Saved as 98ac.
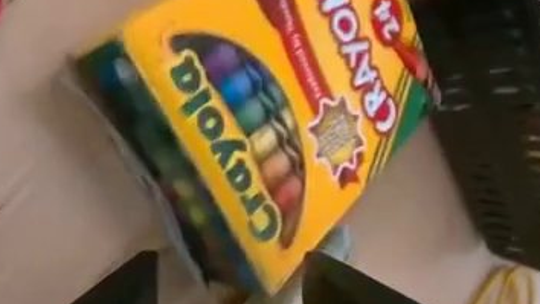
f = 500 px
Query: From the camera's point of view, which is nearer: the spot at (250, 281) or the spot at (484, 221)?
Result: spot at (250, 281)
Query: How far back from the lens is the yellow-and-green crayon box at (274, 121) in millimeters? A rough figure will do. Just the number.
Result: 125
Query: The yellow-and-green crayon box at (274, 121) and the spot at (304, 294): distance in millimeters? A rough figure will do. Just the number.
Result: 42
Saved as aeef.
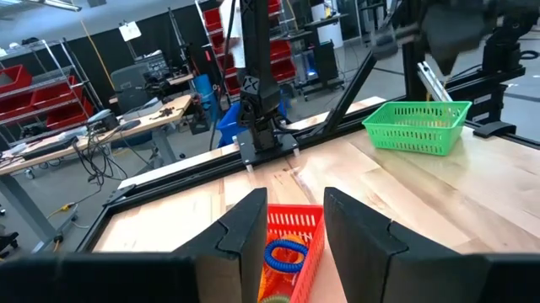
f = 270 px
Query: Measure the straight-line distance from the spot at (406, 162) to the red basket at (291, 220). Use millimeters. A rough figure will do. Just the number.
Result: 238
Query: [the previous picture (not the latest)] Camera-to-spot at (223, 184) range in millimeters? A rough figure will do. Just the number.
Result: 114
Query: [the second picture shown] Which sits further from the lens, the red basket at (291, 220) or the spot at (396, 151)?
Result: spot at (396, 151)
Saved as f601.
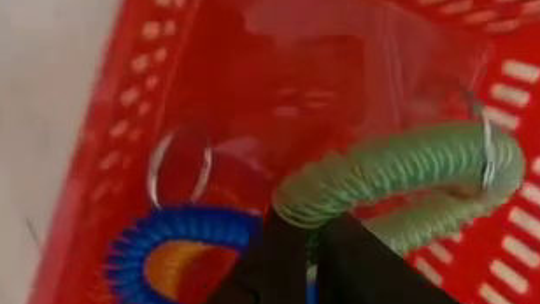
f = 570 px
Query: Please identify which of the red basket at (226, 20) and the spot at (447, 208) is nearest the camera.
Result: spot at (447, 208)
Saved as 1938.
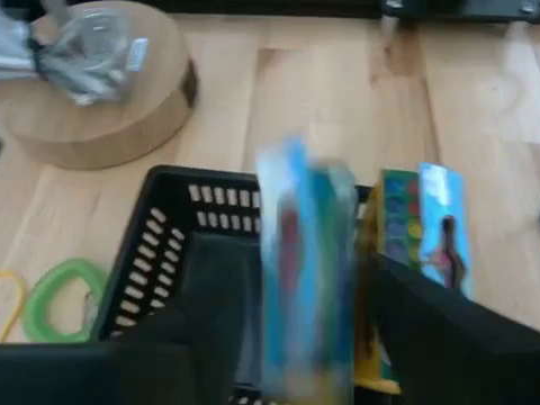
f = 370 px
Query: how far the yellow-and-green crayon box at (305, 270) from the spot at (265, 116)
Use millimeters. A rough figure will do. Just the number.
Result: 189
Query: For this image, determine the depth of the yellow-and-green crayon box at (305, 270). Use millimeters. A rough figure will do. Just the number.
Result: 104
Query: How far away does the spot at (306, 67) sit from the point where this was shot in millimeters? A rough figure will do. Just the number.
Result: 296
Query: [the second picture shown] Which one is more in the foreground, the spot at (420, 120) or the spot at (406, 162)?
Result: spot at (406, 162)
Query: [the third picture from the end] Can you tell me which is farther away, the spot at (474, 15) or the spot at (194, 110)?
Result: spot at (194, 110)
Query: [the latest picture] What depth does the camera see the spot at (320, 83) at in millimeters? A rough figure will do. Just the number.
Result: 288
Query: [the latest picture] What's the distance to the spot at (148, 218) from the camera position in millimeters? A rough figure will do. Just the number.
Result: 187
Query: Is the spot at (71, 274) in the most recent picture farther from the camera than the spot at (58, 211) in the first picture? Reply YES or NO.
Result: YES
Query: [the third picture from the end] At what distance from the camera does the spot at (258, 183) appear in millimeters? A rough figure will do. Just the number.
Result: 532
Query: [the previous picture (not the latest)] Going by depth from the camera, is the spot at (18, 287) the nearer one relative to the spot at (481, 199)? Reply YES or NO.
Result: NO
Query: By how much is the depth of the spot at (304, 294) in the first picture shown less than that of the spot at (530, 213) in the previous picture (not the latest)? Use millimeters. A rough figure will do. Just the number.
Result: 39
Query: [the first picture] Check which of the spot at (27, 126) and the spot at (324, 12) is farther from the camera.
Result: spot at (324, 12)
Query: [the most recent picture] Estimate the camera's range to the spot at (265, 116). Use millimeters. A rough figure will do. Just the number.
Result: 274
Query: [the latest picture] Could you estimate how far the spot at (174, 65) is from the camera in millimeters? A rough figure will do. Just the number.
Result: 255
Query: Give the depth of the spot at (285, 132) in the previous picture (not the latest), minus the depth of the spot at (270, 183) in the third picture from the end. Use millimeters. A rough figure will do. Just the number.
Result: -354
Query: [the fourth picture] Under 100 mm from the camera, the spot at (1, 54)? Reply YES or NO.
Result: NO
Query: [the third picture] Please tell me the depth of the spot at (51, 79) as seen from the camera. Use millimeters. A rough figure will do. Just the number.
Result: 154
